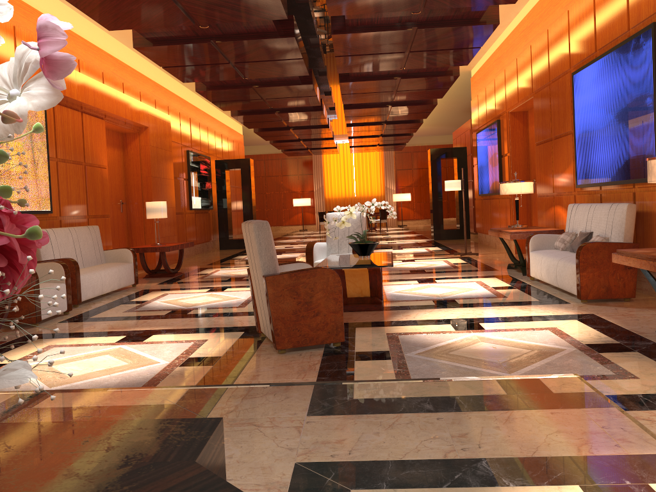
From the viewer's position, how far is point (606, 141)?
6.28m

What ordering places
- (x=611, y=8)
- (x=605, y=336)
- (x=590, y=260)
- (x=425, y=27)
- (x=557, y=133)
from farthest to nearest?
(x=557, y=133) → (x=425, y=27) → (x=611, y=8) → (x=590, y=260) → (x=605, y=336)

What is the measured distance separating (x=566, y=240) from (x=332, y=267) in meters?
3.08

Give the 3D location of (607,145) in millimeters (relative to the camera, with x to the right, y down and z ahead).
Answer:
(3079, -854, 6251)

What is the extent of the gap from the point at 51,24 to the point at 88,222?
896cm

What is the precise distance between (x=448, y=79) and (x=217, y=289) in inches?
229

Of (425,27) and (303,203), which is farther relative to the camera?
(303,203)

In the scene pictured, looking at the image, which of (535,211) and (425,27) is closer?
(425,27)

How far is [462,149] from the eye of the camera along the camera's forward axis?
15.3 meters

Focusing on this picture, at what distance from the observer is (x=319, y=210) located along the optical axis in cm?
2702

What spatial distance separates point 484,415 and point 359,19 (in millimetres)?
6975

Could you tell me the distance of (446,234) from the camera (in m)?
15.4

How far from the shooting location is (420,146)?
88.1 ft

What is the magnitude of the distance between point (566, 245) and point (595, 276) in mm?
1237

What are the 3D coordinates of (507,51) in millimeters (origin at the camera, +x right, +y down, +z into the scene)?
(3283, -3149, 10408)

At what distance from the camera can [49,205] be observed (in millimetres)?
7415

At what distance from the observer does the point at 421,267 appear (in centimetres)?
914

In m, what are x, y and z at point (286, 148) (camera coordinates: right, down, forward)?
(-1.54, -2.75, 20.82)

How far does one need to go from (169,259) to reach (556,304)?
8.29 meters

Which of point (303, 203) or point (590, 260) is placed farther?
point (303, 203)

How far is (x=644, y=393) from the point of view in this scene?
293cm

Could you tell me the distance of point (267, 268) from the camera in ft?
13.4

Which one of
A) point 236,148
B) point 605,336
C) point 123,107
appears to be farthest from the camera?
point 236,148
